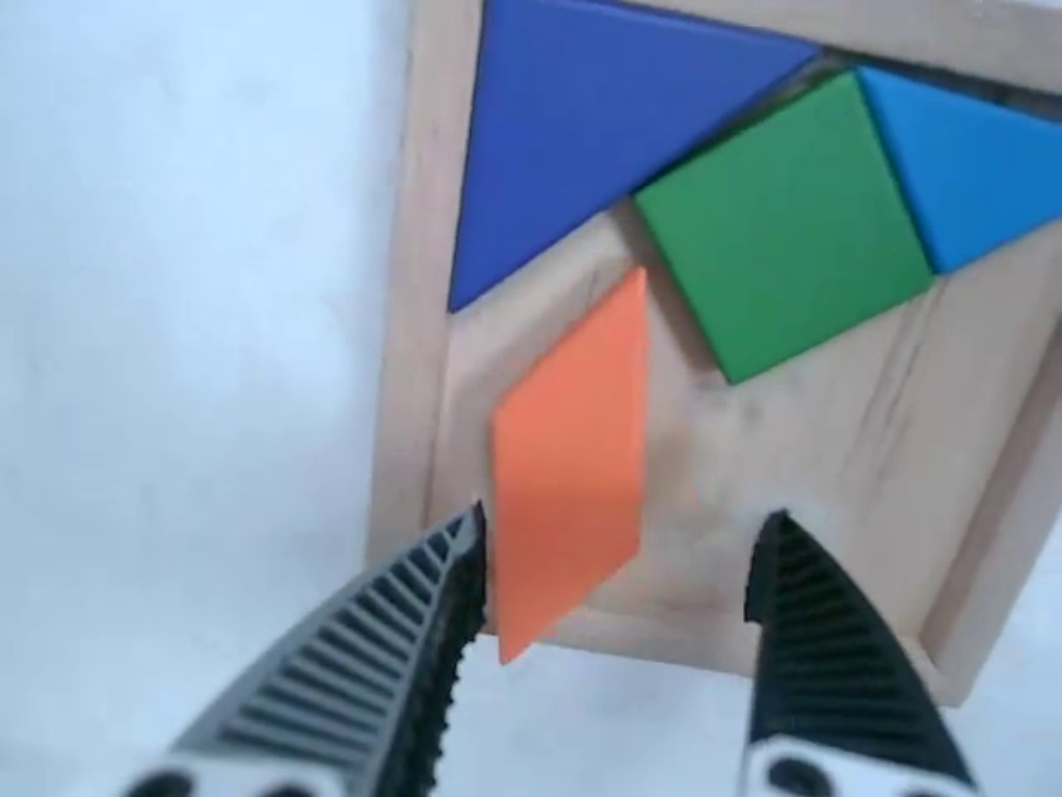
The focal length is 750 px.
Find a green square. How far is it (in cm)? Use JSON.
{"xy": [780, 224], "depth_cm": 11.1}
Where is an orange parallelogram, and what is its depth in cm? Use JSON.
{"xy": [574, 457], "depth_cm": 12.6}
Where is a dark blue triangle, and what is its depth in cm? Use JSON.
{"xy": [581, 117], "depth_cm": 10.8}
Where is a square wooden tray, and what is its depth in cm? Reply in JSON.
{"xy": [405, 332], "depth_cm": 12.6}
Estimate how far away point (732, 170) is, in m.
0.108
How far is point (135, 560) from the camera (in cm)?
15.0
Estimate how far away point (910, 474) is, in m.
0.137
